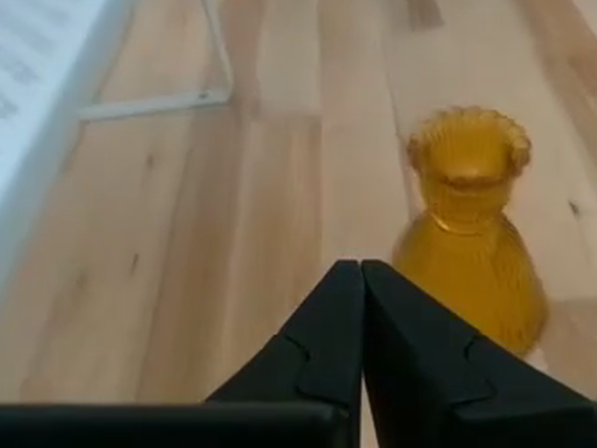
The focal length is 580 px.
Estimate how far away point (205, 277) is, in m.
0.30
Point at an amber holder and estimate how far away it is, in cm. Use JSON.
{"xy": [468, 227], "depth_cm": 20.8}
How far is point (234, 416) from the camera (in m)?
0.04
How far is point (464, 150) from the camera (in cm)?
19.5
